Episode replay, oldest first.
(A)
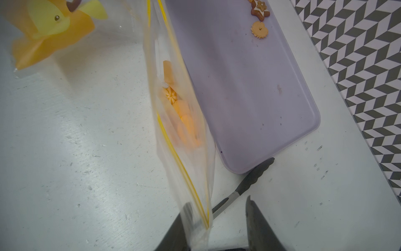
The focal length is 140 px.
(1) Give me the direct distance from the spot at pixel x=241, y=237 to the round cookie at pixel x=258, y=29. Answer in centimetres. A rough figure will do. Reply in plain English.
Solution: The real-world distance between the spot at pixel x=241, y=237 and the round cookie at pixel x=258, y=29 is approximately 45 centimetres.
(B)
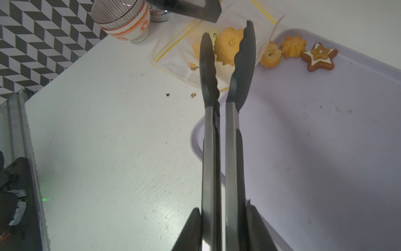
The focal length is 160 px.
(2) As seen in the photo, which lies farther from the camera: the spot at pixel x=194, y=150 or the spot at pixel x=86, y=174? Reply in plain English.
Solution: Seen from the camera, of the spot at pixel x=194, y=150 and the spot at pixel x=86, y=174 the further one is the spot at pixel x=86, y=174.
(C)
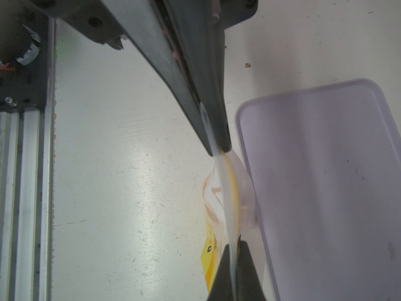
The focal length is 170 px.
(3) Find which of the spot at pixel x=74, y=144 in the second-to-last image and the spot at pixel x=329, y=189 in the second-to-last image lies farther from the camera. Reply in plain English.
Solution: Depth comparison of the spot at pixel x=74, y=144 in the second-to-last image and the spot at pixel x=329, y=189 in the second-to-last image: the farther is the spot at pixel x=74, y=144 in the second-to-last image.
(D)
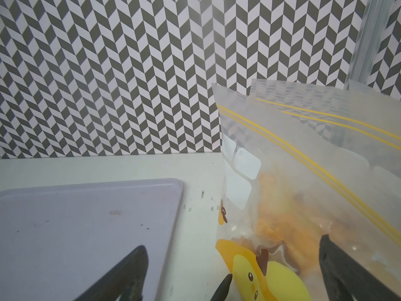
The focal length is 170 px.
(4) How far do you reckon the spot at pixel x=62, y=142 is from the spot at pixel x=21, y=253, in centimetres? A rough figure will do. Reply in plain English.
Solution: As the crow flies, the spot at pixel x=62, y=142 to the spot at pixel x=21, y=253 is 35 centimetres.
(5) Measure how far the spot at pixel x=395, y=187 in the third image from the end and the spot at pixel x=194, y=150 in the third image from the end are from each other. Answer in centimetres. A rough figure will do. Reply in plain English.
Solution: The real-world distance between the spot at pixel x=395, y=187 in the third image from the end and the spot at pixel x=194, y=150 in the third image from the end is approximately 25 centimetres.
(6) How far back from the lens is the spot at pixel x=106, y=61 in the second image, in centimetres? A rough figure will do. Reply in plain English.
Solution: Measured from the camera, the spot at pixel x=106, y=61 in the second image is 41 centimetres away.
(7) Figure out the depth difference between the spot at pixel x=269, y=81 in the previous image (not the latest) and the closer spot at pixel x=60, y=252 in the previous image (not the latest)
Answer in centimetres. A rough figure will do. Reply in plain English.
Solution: The extra depth of the spot at pixel x=269, y=81 in the previous image (not the latest) over the spot at pixel x=60, y=252 in the previous image (not the latest) is 5 centimetres.
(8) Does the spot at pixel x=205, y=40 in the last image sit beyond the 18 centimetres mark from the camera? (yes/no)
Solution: yes
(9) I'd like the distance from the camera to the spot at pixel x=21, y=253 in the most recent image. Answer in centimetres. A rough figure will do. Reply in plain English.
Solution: Looking through the camera, the spot at pixel x=21, y=253 in the most recent image is about 27 centimetres away.
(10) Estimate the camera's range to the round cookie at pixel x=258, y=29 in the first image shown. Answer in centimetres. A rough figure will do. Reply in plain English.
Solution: The distance between the camera and the round cookie at pixel x=258, y=29 in the first image shown comes out to 37 centimetres.
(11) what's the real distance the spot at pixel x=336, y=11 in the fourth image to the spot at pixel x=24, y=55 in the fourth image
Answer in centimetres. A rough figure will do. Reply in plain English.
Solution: Measured point to point, the spot at pixel x=336, y=11 in the fourth image and the spot at pixel x=24, y=55 in the fourth image are 70 centimetres apart.
